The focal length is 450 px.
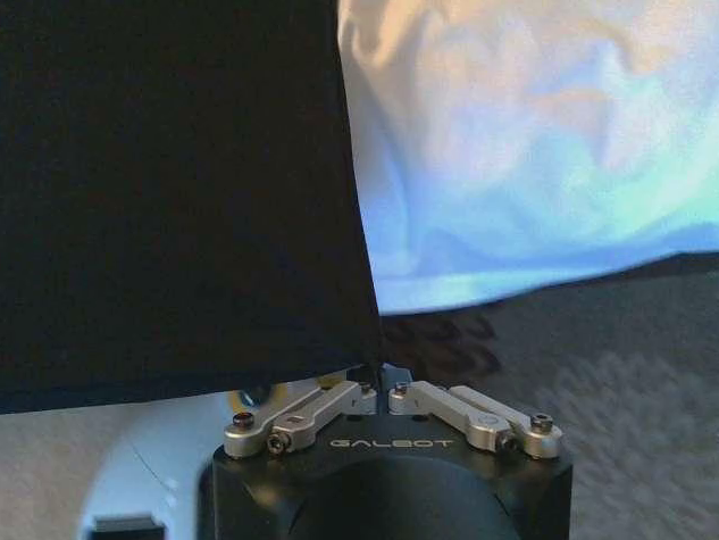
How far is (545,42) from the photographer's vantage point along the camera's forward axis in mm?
279

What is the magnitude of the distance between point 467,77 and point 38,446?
3.447ft

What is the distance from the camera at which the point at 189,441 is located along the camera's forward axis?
1.965 ft

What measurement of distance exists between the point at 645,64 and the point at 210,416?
0.600 metres

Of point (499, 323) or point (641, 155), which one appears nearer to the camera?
point (641, 155)

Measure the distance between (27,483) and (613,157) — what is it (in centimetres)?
113.4

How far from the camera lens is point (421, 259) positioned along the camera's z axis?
1.255ft

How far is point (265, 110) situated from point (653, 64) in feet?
0.793

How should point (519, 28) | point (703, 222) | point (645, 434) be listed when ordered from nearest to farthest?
point (519, 28) → point (703, 222) → point (645, 434)

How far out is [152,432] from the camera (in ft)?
1.993

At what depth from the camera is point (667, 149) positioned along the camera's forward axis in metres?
0.286

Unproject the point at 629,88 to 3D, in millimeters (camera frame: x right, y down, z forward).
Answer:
(169, -114, 279)

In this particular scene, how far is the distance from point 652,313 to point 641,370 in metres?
0.109

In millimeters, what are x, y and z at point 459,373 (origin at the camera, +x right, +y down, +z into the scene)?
(185, 192, 824)

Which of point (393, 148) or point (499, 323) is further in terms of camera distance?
point (499, 323)

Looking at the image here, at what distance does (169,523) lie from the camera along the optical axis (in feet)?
1.873

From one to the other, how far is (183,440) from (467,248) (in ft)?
1.553

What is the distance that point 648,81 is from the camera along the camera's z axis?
0.277m

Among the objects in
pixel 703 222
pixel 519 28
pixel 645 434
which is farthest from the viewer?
pixel 645 434

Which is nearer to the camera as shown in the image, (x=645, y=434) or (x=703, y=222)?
(x=703, y=222)

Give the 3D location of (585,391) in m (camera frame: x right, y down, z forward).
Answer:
(0.410, 0.221, 0.804)

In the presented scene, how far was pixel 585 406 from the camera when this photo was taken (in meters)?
0.798

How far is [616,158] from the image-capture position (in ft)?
0.954
